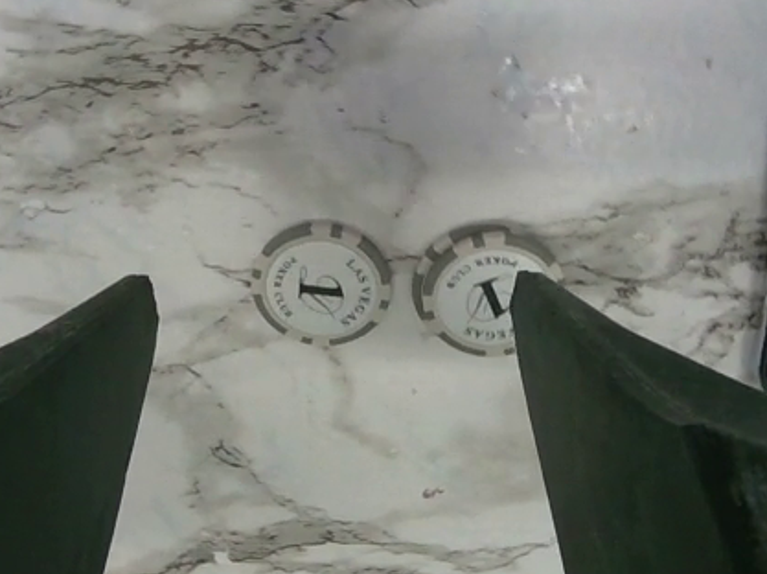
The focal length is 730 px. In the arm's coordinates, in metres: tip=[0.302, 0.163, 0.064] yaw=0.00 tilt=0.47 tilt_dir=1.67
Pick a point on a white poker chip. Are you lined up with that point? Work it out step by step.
White poker chip: pixel (319, 276)
Spot straight below the gripper: (350, 190)
Error right in the picture: about -0.009 m
Error up in the picture: about -0.027 m
Picture right, in the arm's axes = (cos(yaw), sin(yaw)) = (cos(0.00), sin(0.00)) = (1.000, 0.000)
Picture up, in the arm's axes = (-sin(yaw), cos(yaw)) = (0.000, 1.000)
Move = error right * picture right + error up * picture up = -0.009 * (1.000, 0.000) + (-0.027) * (0.000, 1.000) = (-0.009, -0.027) m
New position = tip + move = (0.302, 0.163) + (-0.009, -0.027) = (0.293, 0.136) m
Distance to move = sqrt((-0.009)^2 + (-0.027)^2) = 0.028 m
Lined up (within 0.02 m)? 0.028 >= 0.02, so no
